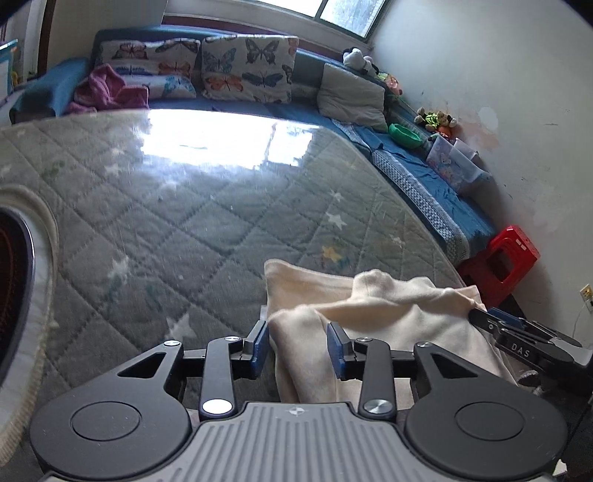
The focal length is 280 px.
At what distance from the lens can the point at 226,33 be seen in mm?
1300

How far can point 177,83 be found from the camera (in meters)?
1.139

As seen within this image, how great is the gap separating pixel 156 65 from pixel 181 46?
178 mm

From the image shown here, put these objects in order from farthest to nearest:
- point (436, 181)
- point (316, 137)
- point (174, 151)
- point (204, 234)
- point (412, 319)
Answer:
point (436, 181) → point (316, 137) → point (174, 151) → point (204, 234) → point (412, 319)

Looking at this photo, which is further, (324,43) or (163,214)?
(324,43)

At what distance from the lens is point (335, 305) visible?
0.190 m

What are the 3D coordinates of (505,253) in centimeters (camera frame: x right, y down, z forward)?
(126.1, -4.1, 132.9)

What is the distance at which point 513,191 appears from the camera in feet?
4.640

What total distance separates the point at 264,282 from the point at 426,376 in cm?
16.5

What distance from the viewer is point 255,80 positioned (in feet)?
4.629

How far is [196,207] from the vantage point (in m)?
0.252

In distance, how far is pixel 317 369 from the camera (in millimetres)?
147

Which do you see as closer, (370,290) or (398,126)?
(370,290)

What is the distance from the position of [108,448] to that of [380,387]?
0.072 meters

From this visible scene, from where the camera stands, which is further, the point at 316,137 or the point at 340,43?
the point at 340,43

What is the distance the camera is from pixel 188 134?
337 mm

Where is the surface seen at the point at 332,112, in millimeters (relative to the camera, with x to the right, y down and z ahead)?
(236, -1023, 1702)

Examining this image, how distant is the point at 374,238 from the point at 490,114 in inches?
78.80

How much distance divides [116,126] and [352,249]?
1.205ft

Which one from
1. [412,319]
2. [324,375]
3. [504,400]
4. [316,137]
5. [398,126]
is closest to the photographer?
[504,400]

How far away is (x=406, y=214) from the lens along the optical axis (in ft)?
1.321

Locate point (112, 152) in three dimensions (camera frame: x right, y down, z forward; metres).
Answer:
(-0.226, -0.130, 0.261)

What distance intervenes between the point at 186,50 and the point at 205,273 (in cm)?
161.4
